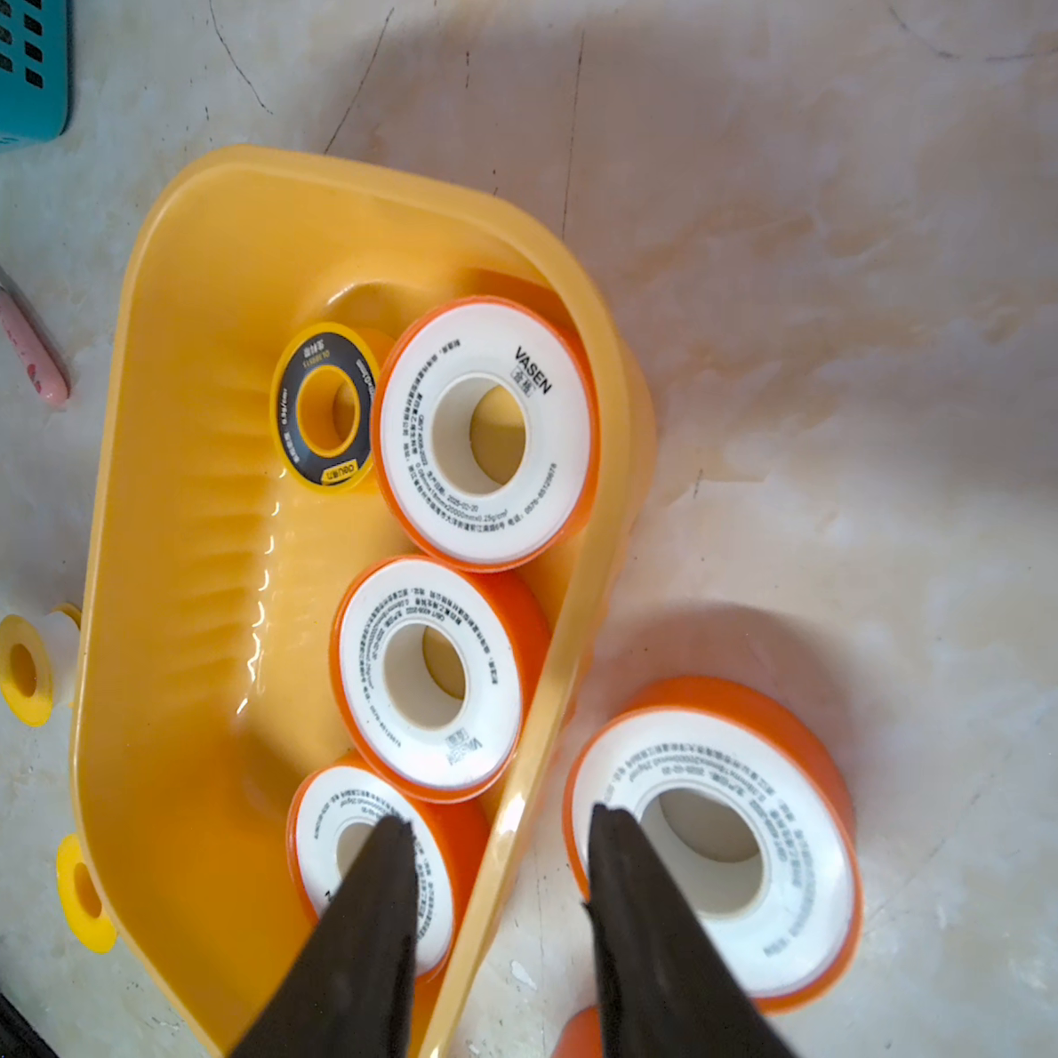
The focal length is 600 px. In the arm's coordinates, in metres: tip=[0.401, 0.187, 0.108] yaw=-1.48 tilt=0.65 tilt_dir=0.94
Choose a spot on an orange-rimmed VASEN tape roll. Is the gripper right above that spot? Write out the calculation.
Orange-rimmed VASEN tape roll: at (732, 789)
Spot straight below the gripper: (640, 703)
Offset right in the picture ≈ 0.023 m
Offset up in the picture ≈ -0.015 m
Picture right, in the arm's axes = (cos(yaw), sin(yaw)) = (cos(-1.48), sin(-1.48)) = (0.091, -0.996)
Picture up, in the arm's axes = (-sin(yaw), cos(yaw)) = (0.996, 0.091)
Move = offset right * picture right + offset up * picture up = 0.023 * (0.091, -0.996) + (-0.015) * (0.996, 0.091) = (-0.013, -0.024) m
Target = tip + move = (0.401, 0.187) + (-0.013, -0.024) = (0.388, 0.163) m
Length of the move = sqrt((-0.013)^2 + (-0.024)^2) = 0.027 m
Lined up (within 0.02 m)? 0.027 >= 0.02, so no
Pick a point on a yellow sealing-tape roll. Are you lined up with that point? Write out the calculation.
Yellow sealing-tape roll: at (33, 645)
Spot straight below the gripper: (640, 703)
Offset right in the picture ≈ -0.327 m
Offset up in the picture ≈ -0.029 m (as if seen from straight overhead; perspective puts the point's pixel above the landing spot)
Picture right, in the arm's axes = (cos(yaw), sin(yaw)) = (cos(-1.48), sin(-1.48)) = (0.091, -0.996)
Picture up, in the arm's axes = (-sin(yaw), cos(yaw)) = (0.996, 0.091)
Move = offset right * picture right + offset up * picture up = -0.327 * (0.091, -0.996) + (-0.029) * (0.996, 0.091) = (-0.059, 0.323) m
Target = tip + move = (0.401, 0.187) + (-0.059, 0.323) = (0.342, 0.510) m
Length of the move = sqrt((-0.059)^2 + 0.323^2) = 0.328 m
Lined up (within 0.02 m)? 0.328 >= 0.02, so no
